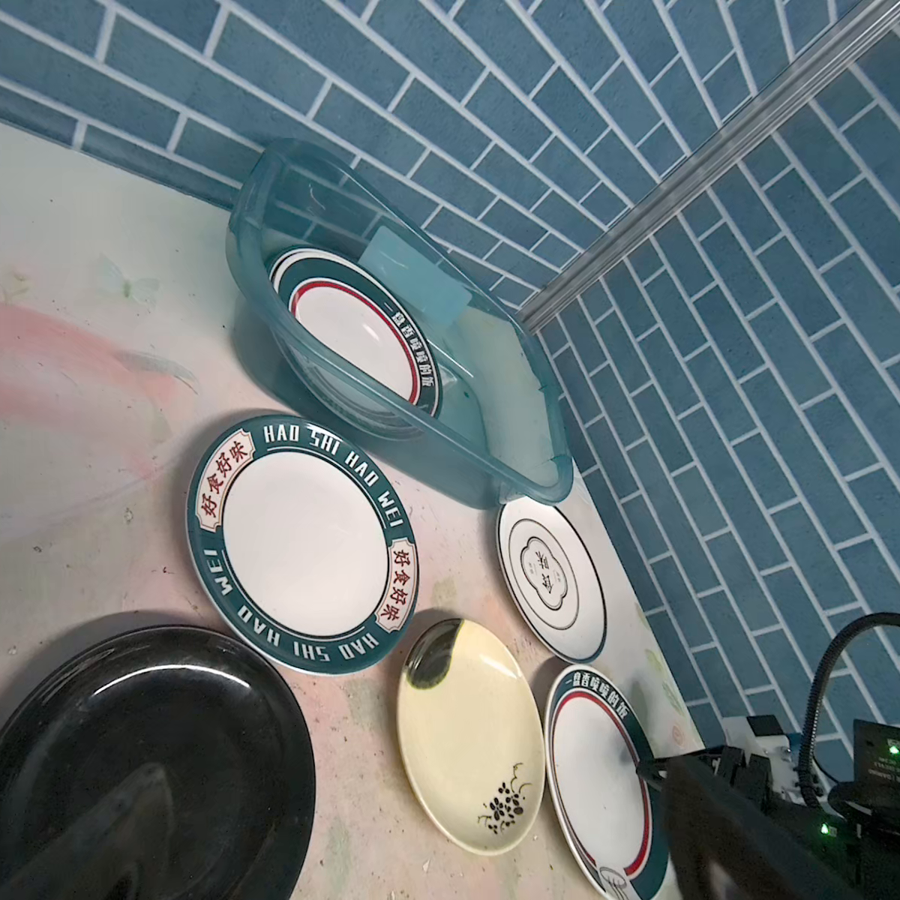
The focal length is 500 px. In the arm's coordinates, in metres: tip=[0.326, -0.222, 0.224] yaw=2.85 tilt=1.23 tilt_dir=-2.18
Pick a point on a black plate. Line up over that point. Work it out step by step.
Black plate: at (171, 698)
Where the gripper would land: (95, 855)
Offset right in the image ≈ 0.011 m
Offset up in the image ≈ 0.062 m
Image right, in the arm's axes = (cos(yaw), sin(yaw)) = (cos(2.85), sin(2.85)) = (-0.958, 0.287)
Image up, in the arm's axes = (-sin(yaw), cos(yaw)) = (-0.287, -0.958)
Move = offset right × image right + offset up × image up = 0.011 × (-0.958, 0.287) + 0.062 × (-0.287, -0.958) = (-0.028, -0.056) m
Target = tip + move = (0.326, -0.222) + (-0.028, -0.056) = (0.298, -0.278) m
Distance to move = √((-0.028)² + (-0.056)²) = 0.063 m
Already lined up (within 0.02 m)? 0.063 ≥ 0.02, so no
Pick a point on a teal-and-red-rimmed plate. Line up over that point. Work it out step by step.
Teal-and-red-rimmed plate: at (301, 532)
Where the gripper would land: (95, 855)
Offset right in the image ≈ 0.073 m
Offset up in the image ≈ 0.183 m
Image right, in the arm's axes = (cos(yaw), sin(yaw)) = (cos(2.85), sin(2.85)) = (-0.958, 0.287)
Image up, in the arm's axes = (-sin(yaw), cos(yaw)) = (-0.287, -0.958)
Move = offset right × image right + offset up × image up = 0.073 × (-0.958, 0.287) + 0.183 × (-0.287, -0.958) = (-0.122, -0.154) m
Target = tip + move = (0.326, -0.222) + (-0.122, -0.154) = (0.204, -0.376) m
Distance to move = √((-0.122)² + (-0.154)²) = 0.196 m
Already lined up (within 0.02 m)? 0.196 ≥ 0.02, so no
